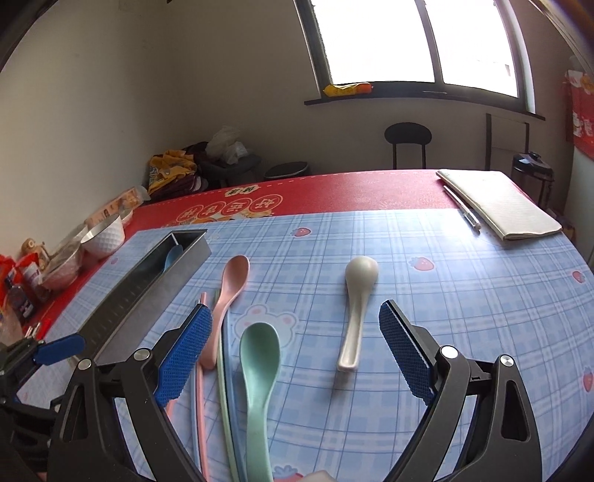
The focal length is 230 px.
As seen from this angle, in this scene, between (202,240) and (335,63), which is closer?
(202,240)

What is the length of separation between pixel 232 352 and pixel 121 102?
4.154 ft

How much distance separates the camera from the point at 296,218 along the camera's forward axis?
38.7 cm

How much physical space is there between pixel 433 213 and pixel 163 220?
625mm

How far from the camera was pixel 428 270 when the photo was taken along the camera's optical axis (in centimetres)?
22.4

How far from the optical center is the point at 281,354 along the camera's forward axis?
0.613ft

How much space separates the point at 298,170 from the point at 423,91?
812mm

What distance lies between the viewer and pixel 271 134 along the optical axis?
3.844ft

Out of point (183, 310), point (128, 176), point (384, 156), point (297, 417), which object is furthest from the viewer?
point (384, 156)

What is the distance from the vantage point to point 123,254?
449 mm

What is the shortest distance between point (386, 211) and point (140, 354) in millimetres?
360

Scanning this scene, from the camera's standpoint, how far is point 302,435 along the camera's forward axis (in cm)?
12.3

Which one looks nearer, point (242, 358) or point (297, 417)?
point (297, 417)

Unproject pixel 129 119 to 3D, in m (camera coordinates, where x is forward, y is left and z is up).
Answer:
(0.804, 0.825, 0.642)

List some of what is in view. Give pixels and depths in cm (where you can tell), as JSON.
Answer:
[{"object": "folded white cloth", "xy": [498, 204]}, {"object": "white spoon", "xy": [356, 308], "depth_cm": 20.1}, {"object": "green spoon", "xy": [260, 375], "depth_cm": 16.3}]

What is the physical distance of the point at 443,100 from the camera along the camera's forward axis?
0.817m

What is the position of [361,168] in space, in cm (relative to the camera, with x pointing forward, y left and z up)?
(116.3, -37.3, 42.6)

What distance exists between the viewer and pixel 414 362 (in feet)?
0.228
